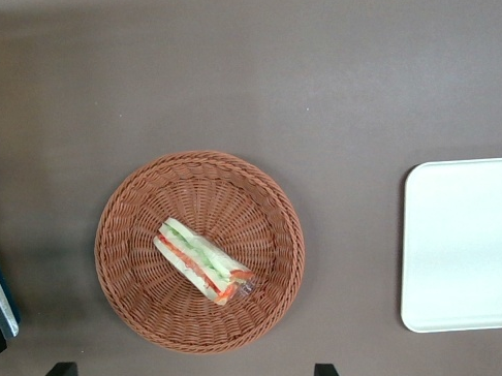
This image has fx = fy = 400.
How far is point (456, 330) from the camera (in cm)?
63.5
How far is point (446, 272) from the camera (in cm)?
61.4
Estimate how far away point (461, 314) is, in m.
0.629
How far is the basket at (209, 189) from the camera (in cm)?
55.7
